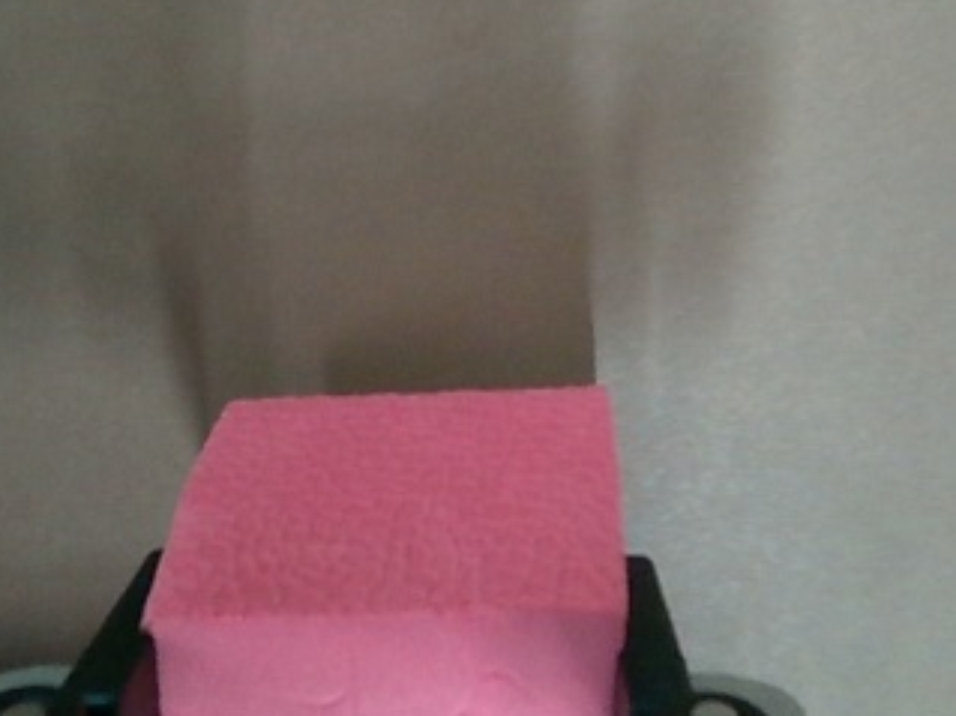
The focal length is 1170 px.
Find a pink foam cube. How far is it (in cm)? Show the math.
Location: (391, 600)
Edge pixels: (160, 656), (615, 656)
Span in the image = 615 - 160 = 455 px
Real span ≈ 5.1 cm
Depth = focal length × real span / span in the image = 1170 × 5.1 / 455 = 13.1 cm
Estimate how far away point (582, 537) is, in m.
0.136
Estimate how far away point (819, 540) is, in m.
0.199
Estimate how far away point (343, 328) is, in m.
0.192
